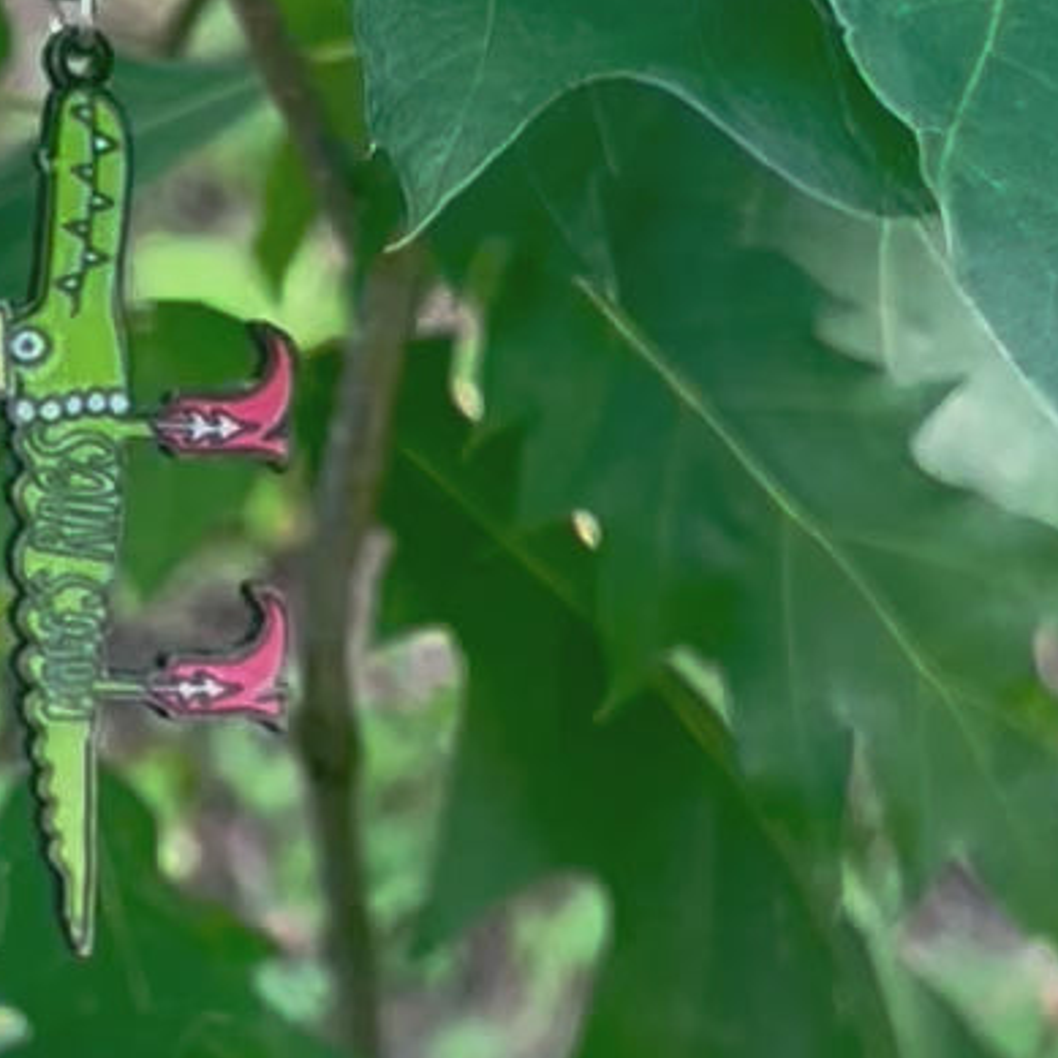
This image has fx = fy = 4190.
### Measure the keychain @ x=88, y=289 to the thin twig @ x=335, y=637, straight line. In centimetres, please. Answer in JSON.
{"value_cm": 10.9}

### How far does the keychain lie from the point of view of this shot (centimetres)? Answer in JSON.
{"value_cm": 32.4}

### The surface at x=694, y=180 to the surface at x=825, y=610, how far (centimetres)? Answer in JSON.
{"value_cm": 4.7}

### How far off is the thin twig @ x=335, y=637 from whoever took this picture (centimetres)? Answer in JSON.
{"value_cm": 42.5}

